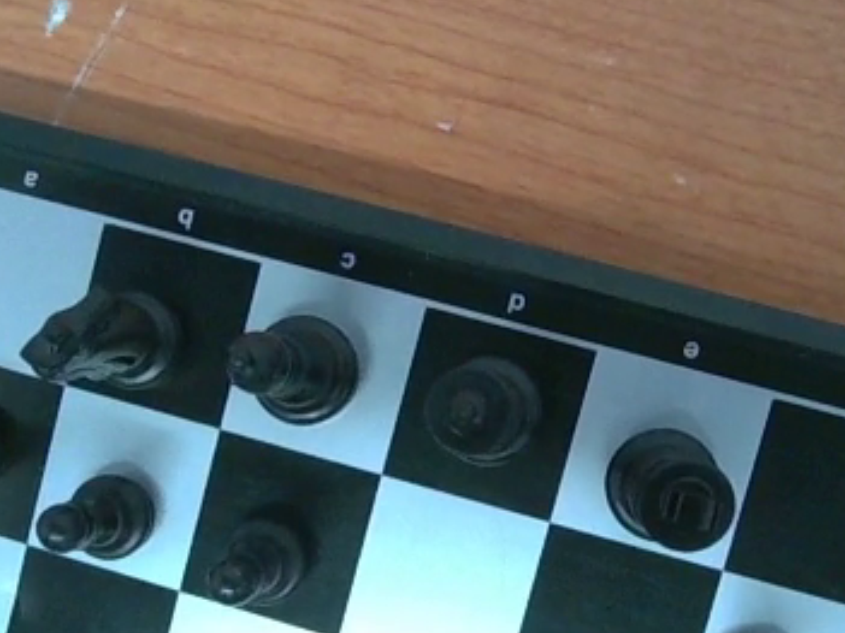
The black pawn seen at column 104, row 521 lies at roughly 16.9 centimeters from the camera.
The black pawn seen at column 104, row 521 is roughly 2.0 centimeters across.
